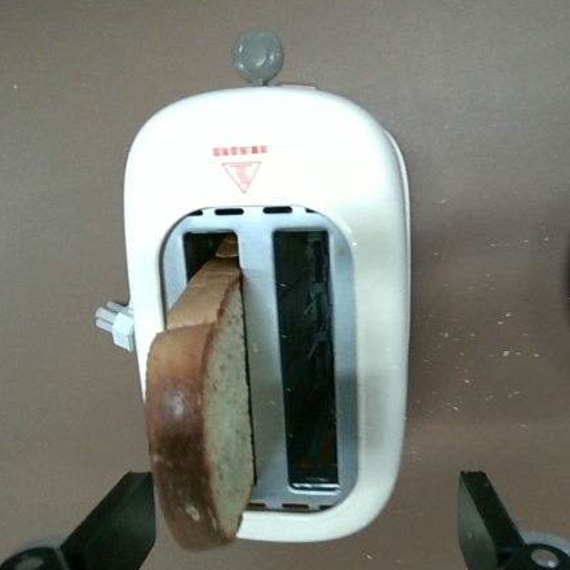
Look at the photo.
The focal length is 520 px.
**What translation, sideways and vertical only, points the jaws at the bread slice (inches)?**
To aim the arm at the bread slice, jog it 1.5 in left and 0.6 in up.

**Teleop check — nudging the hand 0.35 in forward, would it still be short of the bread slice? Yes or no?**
Yes

